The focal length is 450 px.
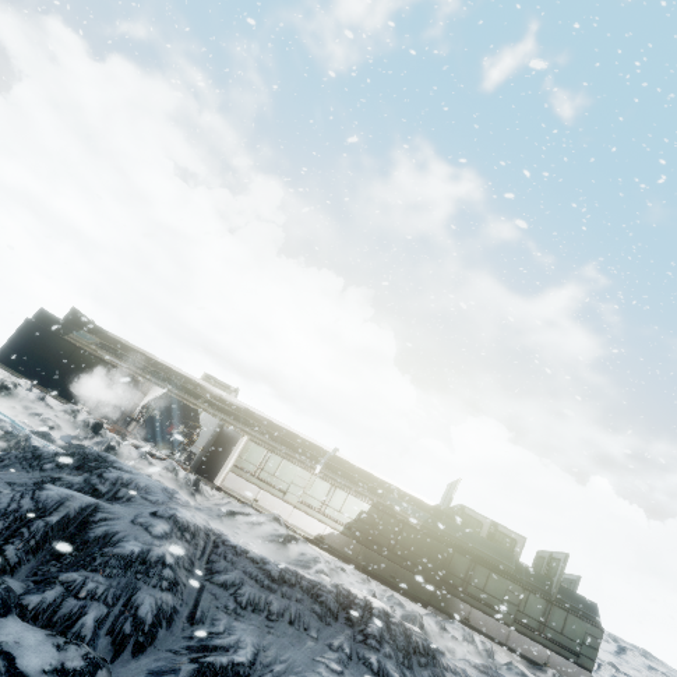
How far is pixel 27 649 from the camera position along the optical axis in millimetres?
3303

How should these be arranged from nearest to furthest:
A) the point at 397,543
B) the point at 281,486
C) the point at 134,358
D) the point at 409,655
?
the point at 409,655, the point at 397,543, the point at 281,486, the point at 134,358

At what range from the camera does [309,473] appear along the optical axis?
2113cm

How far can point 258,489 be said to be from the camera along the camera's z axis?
20915mm

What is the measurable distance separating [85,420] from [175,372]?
8.04 m

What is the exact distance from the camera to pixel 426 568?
1919cm

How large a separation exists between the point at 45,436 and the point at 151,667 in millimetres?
14161

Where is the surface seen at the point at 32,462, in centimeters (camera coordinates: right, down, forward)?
(-476, 199, 698)

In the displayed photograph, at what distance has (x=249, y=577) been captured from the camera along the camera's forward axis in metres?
5.57

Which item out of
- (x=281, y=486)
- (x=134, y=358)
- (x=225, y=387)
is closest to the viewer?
(x=281, y=486)

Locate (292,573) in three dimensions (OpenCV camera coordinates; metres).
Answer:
(-0.64, 3.28, 5.96)

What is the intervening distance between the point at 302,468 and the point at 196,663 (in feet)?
58.2

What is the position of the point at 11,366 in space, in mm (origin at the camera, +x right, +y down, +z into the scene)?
(-17182, 1653, 24010)

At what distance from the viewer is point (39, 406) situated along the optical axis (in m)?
18.1

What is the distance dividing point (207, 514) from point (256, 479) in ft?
16.1

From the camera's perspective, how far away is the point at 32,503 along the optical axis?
191 inches

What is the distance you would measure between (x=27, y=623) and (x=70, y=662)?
0.59m

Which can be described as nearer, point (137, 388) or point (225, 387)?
point (137, 388)

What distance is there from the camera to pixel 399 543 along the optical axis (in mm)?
19668

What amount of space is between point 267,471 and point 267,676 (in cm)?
1763

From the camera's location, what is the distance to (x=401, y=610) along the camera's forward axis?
15.0 metres

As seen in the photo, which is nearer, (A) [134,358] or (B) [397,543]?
(B) [397,543]

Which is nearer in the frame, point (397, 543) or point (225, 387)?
point (397, 543)
